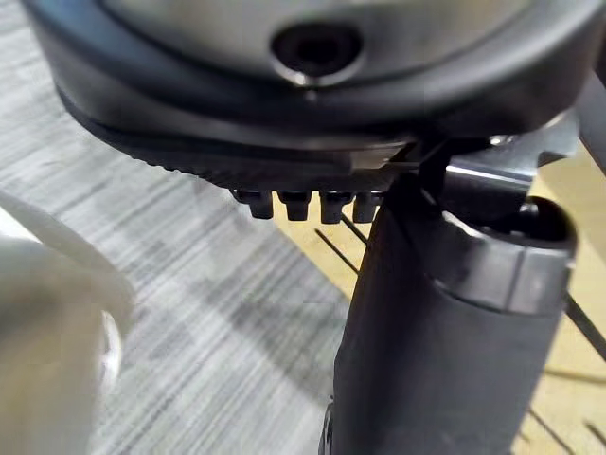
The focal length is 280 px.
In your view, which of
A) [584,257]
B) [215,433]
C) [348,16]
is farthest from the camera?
[215,433]

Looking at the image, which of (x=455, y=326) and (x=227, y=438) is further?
(x=227, y=438)

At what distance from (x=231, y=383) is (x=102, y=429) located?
0.722ft

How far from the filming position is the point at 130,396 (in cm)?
50.6

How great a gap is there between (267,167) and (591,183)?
0.854 ft

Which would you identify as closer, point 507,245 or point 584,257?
point 507,245

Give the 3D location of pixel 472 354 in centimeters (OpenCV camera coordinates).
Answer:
(2.8, 2.0, 5.0)

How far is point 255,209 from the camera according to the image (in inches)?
5.15

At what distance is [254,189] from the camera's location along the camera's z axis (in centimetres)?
8.9

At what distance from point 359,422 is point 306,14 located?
0.076 metres

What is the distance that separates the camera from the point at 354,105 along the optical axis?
0.046 m

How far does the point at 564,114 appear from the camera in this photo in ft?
0.161

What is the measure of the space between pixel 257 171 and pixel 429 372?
57mm

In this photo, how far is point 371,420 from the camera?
6.0 cm

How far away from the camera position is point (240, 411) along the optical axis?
584mm

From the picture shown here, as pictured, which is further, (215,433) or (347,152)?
(215,433)

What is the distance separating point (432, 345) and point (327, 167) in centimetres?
4.2

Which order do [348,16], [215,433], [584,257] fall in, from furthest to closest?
[215,433], [584,257], [348,16]

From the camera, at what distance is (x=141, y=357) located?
52.4 cm

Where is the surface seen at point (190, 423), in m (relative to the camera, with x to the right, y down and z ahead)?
(-0.238, 0.343, 0.541)

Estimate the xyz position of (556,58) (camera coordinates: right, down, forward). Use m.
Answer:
(0.034, -0.026, 0.040)

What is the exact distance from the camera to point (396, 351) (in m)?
0.055
